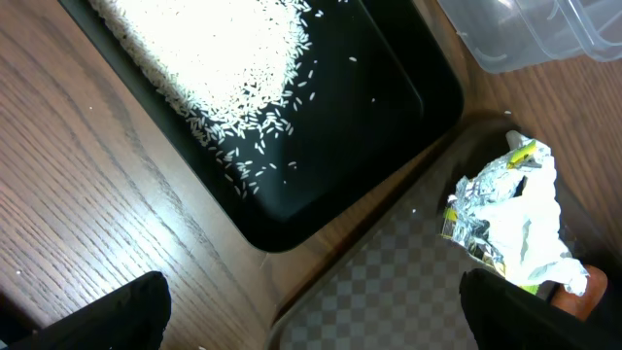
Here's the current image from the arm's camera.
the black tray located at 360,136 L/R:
Right.
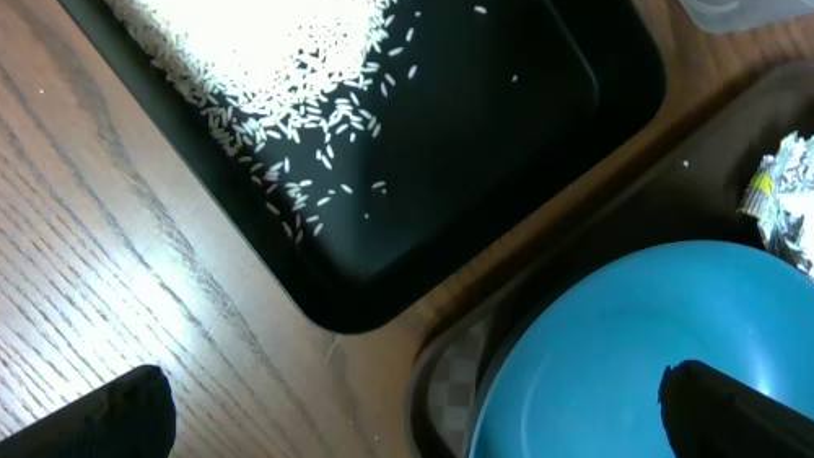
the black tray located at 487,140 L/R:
Right.
